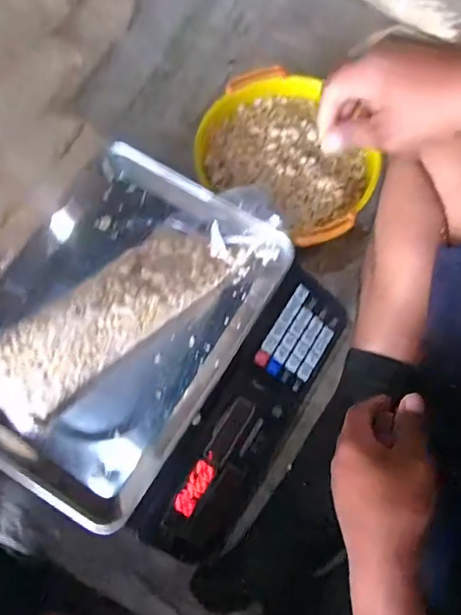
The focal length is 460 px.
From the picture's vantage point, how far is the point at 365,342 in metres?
0.50

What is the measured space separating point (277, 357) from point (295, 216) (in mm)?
165

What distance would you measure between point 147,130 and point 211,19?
17.5 cm

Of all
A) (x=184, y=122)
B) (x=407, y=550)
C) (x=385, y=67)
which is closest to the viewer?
(x=407, y=550)

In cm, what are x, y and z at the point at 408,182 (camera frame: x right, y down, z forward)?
(18.5, -12.2, 49.1)

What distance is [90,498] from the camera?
0.41 m

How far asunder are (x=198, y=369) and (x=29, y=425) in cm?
16.7

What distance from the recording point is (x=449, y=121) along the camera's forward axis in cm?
37.3

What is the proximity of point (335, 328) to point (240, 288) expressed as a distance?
0.13 metres

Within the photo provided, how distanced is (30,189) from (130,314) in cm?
30.9

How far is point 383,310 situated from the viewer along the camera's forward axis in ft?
1.64

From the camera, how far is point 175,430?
45.1 centimetres

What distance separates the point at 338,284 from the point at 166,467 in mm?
320

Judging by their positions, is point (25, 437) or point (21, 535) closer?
point (25, 437)

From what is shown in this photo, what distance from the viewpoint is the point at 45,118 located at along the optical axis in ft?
2.10

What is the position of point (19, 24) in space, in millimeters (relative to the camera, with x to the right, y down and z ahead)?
(-252, -332, 614)

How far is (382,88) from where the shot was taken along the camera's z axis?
0.38 metres

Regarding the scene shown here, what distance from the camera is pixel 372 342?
500 mm

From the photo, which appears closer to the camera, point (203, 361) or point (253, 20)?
point (203, 361)

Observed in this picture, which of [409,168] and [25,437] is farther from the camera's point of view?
[409,168]

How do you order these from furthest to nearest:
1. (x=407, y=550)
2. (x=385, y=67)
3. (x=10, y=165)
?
(x=10, y=165) → (x=385, y=67) → (x=407, y=550)

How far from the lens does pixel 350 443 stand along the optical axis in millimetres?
371

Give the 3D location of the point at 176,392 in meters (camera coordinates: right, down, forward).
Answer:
(-0.053, 0.091, 0.461)
